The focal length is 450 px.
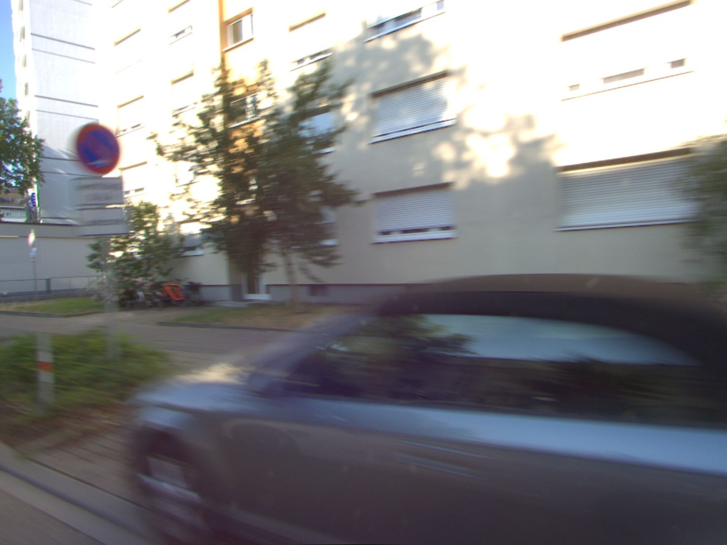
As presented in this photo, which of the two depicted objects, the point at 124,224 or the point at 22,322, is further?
the point at 22,322

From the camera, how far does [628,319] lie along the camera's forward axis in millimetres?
1520

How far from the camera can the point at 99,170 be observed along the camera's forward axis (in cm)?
508

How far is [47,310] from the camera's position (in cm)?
1544

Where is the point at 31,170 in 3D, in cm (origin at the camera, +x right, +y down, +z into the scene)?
(-2819, -836, 3712)

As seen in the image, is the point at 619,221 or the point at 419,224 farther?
the point at 419,224

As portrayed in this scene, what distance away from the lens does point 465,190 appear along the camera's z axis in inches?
448

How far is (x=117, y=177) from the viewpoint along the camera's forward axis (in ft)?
18.0

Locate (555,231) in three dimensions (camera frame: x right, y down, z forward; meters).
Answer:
(4.32, -0.89, 10.22)

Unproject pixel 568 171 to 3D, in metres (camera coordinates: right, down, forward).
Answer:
(4.61, -2.18, 10.23)

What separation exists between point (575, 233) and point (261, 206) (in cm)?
711

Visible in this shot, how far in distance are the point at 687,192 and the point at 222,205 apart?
872 centimetres

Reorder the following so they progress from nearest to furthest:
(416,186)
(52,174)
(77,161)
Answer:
(77,161) → (416,186) → (52,174)

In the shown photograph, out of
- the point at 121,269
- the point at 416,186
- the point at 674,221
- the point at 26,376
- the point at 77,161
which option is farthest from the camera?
the point at 121,269

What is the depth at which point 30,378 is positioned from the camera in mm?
5446

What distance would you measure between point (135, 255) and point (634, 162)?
17.1 m

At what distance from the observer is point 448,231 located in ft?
39.0

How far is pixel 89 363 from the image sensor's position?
17.3ft

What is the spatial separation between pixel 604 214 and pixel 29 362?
10.6m

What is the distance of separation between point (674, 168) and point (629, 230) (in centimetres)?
139

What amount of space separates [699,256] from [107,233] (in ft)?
33.5

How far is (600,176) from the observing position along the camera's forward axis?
391 inches

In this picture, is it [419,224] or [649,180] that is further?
[419,224]
